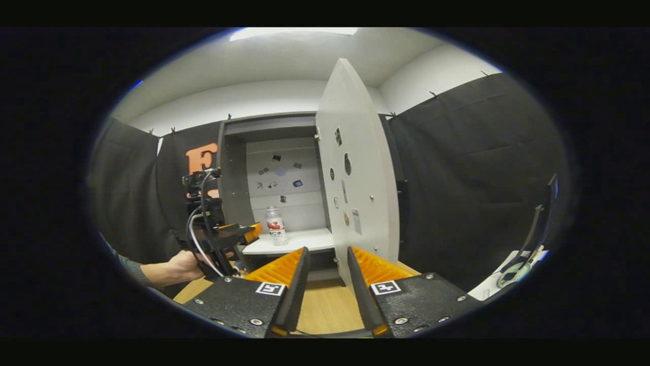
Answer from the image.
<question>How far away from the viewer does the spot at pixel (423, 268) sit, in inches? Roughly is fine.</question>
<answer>37 in</answer>
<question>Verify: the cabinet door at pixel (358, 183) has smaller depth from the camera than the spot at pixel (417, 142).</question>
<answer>yep</answer>
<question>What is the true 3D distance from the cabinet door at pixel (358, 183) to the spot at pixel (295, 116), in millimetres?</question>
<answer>476 mm</answer>
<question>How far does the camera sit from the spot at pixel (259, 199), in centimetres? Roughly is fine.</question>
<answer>79 cm</answer>
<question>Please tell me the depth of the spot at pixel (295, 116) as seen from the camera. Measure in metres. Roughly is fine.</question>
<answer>0.57 m</answer>
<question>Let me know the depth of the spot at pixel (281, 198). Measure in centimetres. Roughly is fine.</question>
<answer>82 cm</answer>
